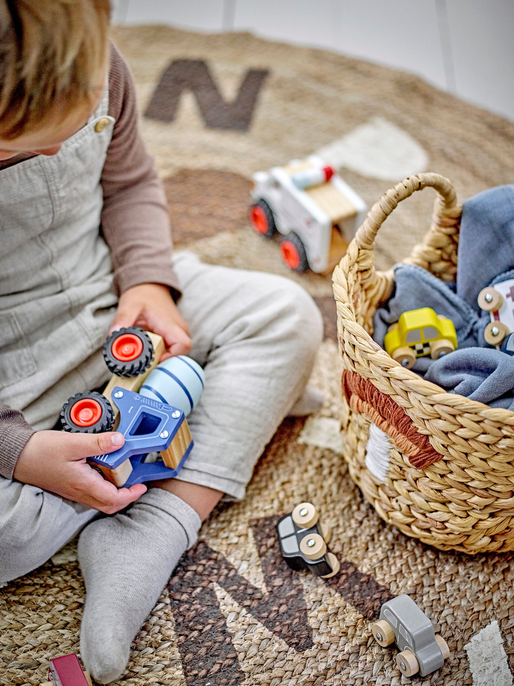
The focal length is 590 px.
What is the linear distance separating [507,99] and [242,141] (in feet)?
1.86

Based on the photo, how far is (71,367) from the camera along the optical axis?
64cm

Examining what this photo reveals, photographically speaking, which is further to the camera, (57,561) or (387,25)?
(387,25)

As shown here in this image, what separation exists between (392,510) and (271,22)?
118cm

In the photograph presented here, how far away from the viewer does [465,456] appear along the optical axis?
0.50 meters

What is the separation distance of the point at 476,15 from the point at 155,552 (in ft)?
4.61

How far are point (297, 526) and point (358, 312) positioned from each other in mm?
242

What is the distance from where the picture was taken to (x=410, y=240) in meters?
0.96

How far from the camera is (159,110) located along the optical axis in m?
1.15

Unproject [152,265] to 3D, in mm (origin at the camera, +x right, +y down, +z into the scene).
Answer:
(-124, -91, 702)

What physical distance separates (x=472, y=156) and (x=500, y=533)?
27.8 inches

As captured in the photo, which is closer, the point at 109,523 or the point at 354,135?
the point at 109,523

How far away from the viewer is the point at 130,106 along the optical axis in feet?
2.22

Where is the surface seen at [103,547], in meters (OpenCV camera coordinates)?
(-0.15, 0.20, 0.59)

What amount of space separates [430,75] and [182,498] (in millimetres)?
1081

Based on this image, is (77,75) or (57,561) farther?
(57,561)

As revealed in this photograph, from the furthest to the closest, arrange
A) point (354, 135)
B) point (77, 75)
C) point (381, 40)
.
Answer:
point (381, 40)
point (354, 135)
point (77, 75)

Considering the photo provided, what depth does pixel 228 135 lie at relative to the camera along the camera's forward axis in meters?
1.12

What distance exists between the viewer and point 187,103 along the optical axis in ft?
3.82

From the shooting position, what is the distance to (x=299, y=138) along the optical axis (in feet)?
3.64

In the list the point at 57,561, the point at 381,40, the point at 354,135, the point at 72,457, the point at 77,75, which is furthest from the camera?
the point at 381,40

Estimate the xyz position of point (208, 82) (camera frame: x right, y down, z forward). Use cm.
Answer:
(-10, -52, 119)

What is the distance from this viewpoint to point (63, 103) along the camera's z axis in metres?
0.44
